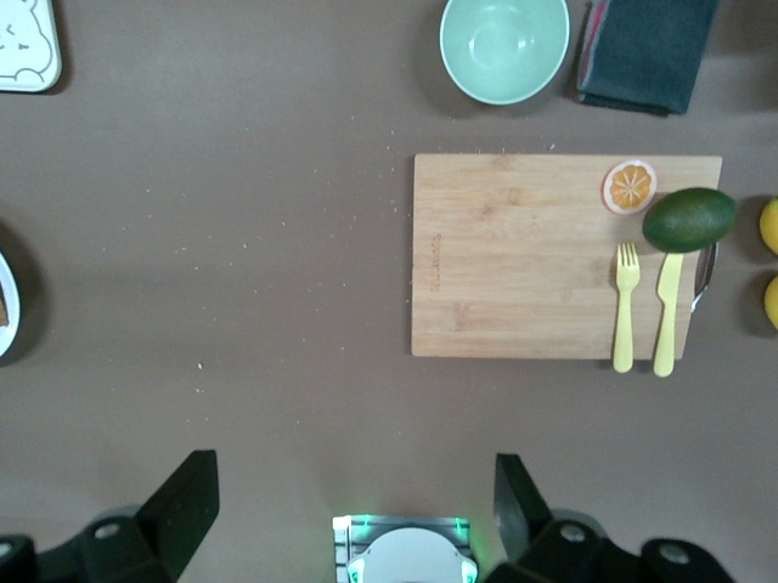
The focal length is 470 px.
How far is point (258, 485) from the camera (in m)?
0.660
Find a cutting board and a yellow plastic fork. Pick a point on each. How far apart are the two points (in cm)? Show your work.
Cutting board: at (517, 236), depth ≈ 52.6 cm
Yellow plastic fork: at (627, 266), depth ≈ 52.0 cm
Difference across the image ≈ 12.7 cm
Depth difference = 52.6 − 52.0 = 0.6 cm
Distance = √(difference across the image² + depth difference²) = √(12.7² + 0.6²) = 12.7 cm
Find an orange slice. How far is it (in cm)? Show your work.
Pixel: (630, 182)
Edge pixels: (629, 160), (629, 213)
Apparent span = 213 − 160 = 53 px
True span ≈ 5.5 cm
Distance = focal length × true span ÷ apparent span = 470 × 5.5 ÷ 53 = 48.8 cm
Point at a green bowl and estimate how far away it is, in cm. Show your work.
Pixel: (503, 47)
Edge pixels: (441, 52), (565, 52)
Apparent span = 565 − 441 = 124 px
True span ≈ 11.6 cm
Distance = focal length × true span ÷ apparent span = 470 × 11.6 ÷ 124 = 44.0 cm
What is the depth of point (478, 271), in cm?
54.0
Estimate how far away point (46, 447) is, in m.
0.654
